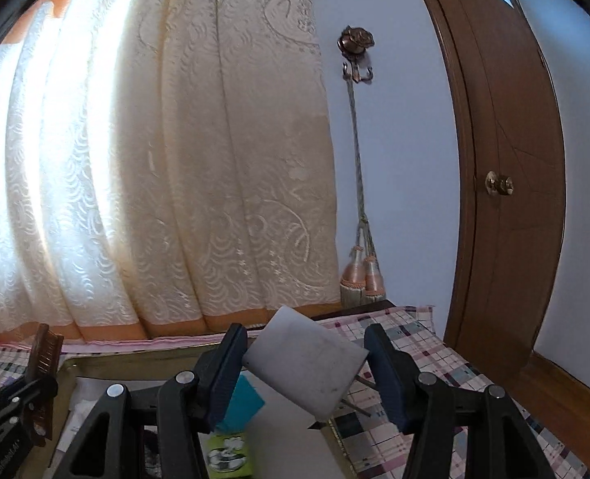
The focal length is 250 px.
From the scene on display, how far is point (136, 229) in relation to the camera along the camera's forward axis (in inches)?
11.13

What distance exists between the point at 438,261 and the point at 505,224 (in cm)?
28.8

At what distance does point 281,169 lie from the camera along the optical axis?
301 mm

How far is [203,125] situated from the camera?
0.263 metres

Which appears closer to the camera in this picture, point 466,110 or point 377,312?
point 377,312

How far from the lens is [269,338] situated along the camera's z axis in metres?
0.104

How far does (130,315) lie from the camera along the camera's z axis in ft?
1.011

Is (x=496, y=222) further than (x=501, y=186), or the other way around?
(x=496, y=222)

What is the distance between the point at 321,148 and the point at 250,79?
0.421ft

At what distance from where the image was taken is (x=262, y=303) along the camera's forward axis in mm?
345

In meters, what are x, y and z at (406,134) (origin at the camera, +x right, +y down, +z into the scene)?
(0.202, -0.199, 0.403)

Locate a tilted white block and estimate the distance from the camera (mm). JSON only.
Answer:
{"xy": [304, 370], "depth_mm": 92}

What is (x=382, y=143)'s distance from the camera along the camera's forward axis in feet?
1.288

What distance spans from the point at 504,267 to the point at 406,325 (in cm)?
51.6

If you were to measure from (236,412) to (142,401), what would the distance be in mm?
118

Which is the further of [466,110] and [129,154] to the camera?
[466,110]

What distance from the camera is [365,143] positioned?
1.260ft

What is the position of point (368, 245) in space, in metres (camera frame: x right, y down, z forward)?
(0.125, 0.009, 0.415)
